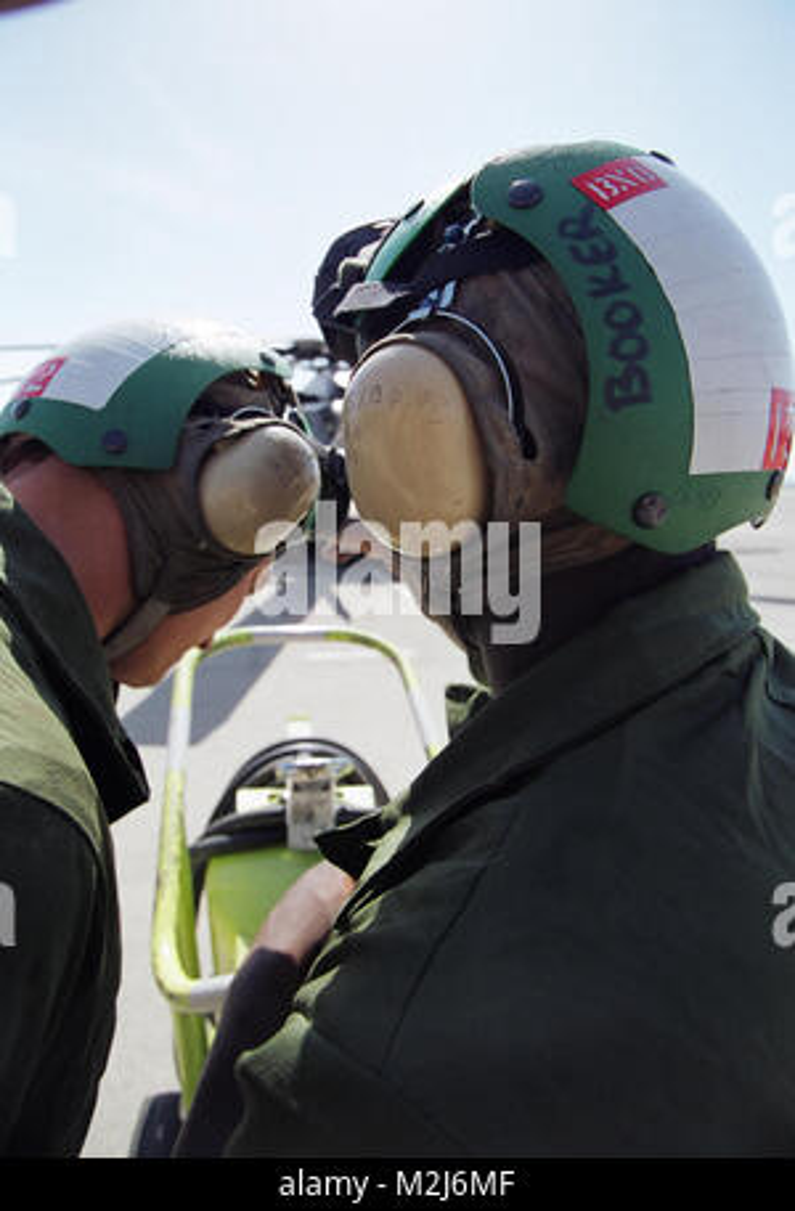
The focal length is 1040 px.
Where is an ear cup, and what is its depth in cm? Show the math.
Pixel: (414, 449)
Opposite edges: (390, 337), (438, 552)
Apparent size = √((438 − 390)² + (552 − 337)²) = 220 px
Actual size ≈ 10.7 cm
Distance from the camera = focal length × actual size / apparent size = 1040 × 10.7 / 220 = 50.6 cm
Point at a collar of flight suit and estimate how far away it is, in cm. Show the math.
Pixel: (568, 700)
Opposite edges: (335, 859), (743, 579)
Apparent size = √((743 − 335)² + (859 − 579)²) = 495 px
Actual size ≈ 24.1 cm
Distance from the camera = focal length × actual size / apparent size = 1040 × 24.1 / 495 = 50.6 cm
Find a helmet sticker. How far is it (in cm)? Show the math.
Pixel: (618, 181)
Opposite edges: (576, 186), (658, 176)
Apparent size = √((658 − 576)² + (186 − 176)²) = 83 px
Actual size ≈ 4.4 cm
Distance from the camera = focal length × actual size / apparent size = 1040 × 4.4 / 83 = 55.1 cm
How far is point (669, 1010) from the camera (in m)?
0.39
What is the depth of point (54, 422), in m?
0.75
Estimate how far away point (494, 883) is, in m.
0.43
